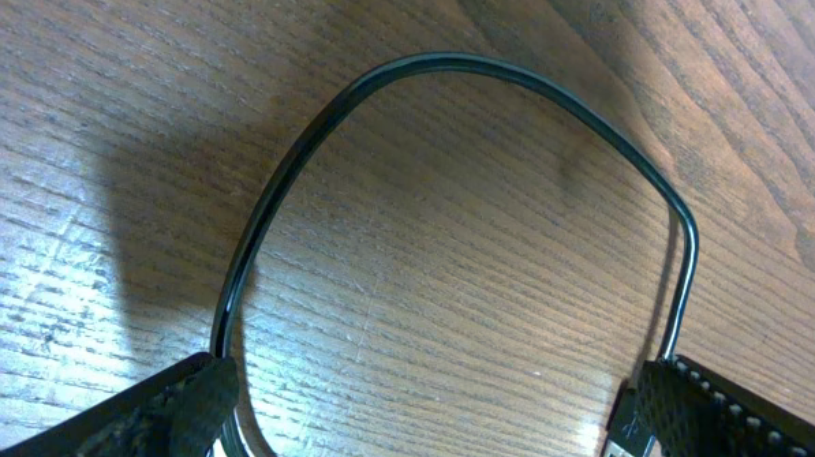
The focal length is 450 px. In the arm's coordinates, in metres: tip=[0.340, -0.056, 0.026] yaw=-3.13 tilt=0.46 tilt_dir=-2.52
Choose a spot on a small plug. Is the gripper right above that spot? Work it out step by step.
Small plug: at (630, 435)
Where the gripper would land: (389, 317)
Error right in the image ≈ 0.089 m
Error up in the image ≈ -0.058 m
Image right, in the arm's axes = (cos(yaw), sin(yaw)) = (cos(-3.13), sin(-3.13)) = (-1.000, -0.012)
Image up, in the arm's axes = (-sin(yaw), cos(yaw)) = (0.012, -1.000)
Move = error right × image right + error up × image up = 0.089 × (-1.000, -0.012) + (-0.058) × (0.012, -1.000) = (-0.090, 0.057) m
Goal = tip + move = (0.340, -0.056) + (-0.090, 0.057) = (0.250, 0.001) m
Length of the move = √((-0.090)² + 0.057²) = 0.107 m
Lined up (within 0.02 m)? 0.107 ≥ 0.02, so no
